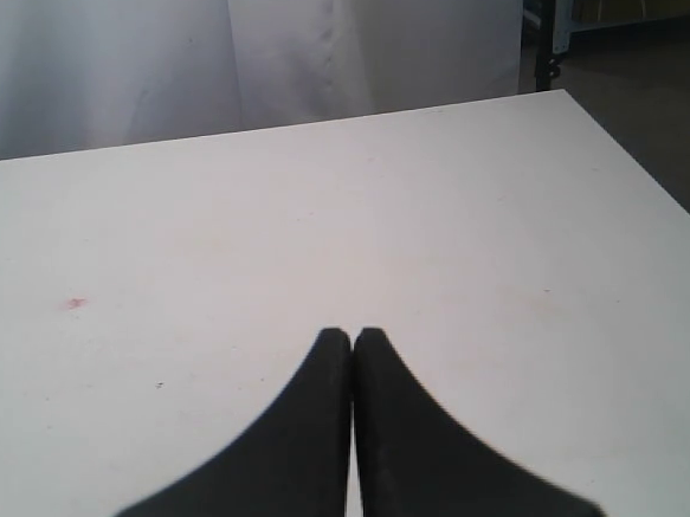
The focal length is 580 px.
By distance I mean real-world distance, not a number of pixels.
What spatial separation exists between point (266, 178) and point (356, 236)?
0.480 feet

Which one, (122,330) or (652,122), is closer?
(122,330)

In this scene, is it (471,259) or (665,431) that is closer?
(665,431)

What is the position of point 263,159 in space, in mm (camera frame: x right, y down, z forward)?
(-86, -105, 612)

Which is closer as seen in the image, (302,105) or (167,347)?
(167,347)

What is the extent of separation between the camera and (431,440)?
2.94 inches

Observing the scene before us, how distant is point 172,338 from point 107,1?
55.3 cm

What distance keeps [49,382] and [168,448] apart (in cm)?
10.9

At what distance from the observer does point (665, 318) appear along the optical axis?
368mm

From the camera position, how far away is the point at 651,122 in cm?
215.7

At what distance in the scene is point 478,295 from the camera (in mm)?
403

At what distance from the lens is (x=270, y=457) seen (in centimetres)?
7.1

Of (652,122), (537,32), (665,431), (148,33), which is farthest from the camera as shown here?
(652,122)

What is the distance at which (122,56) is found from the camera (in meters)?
0.781

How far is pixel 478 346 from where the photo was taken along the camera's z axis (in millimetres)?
366

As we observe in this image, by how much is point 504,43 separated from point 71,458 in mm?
805

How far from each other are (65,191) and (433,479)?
24.26 inches

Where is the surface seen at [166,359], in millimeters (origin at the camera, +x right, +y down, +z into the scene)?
(-118, 66, 387)

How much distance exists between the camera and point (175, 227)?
0.519 m

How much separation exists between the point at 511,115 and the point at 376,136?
148 mm

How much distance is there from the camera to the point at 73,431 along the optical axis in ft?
1.137

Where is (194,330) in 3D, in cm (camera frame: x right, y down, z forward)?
(-10.4, 5.0, 40.6)

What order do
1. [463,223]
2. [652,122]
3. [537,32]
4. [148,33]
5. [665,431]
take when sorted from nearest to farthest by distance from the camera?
[665,431]
[463,223]
[148,33]
[537,32]
[652,122]
